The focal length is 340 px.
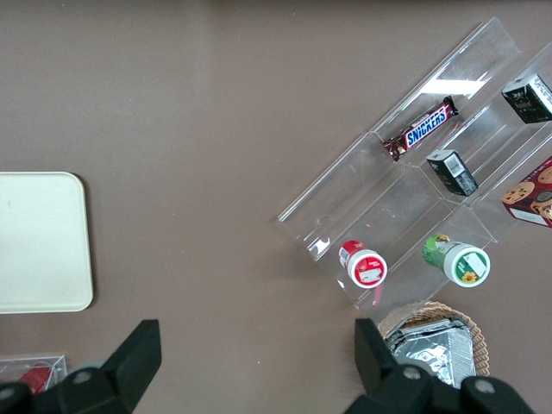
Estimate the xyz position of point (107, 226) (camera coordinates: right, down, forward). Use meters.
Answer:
(-0.311, 0.039, 0.616)

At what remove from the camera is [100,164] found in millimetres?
601

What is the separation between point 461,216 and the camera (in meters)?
0.57

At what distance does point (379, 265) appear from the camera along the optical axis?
1.448 ft

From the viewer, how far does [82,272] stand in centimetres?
62.3

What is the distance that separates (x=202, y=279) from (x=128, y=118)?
0.32m

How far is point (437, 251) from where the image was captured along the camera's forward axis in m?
0.46

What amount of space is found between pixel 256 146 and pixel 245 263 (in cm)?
21.6

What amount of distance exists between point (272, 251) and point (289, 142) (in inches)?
7.91

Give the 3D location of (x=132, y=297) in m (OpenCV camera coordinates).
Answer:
(-0.277, 0.173, 0.639)

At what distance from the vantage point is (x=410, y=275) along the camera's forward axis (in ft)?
2.05

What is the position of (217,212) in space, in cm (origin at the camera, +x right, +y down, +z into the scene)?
(-11.5, 1.5, 62.1)

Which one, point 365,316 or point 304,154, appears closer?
point 304,154

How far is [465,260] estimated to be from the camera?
1.382 feet

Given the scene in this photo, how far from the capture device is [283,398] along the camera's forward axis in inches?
26.79

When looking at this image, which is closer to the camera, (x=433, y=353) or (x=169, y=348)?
(x=433, y=353)

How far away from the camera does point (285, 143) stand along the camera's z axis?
0.61 metres

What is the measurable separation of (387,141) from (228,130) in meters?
0.28

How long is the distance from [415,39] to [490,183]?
0.28 meters

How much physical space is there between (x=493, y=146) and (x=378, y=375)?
2.096 ft
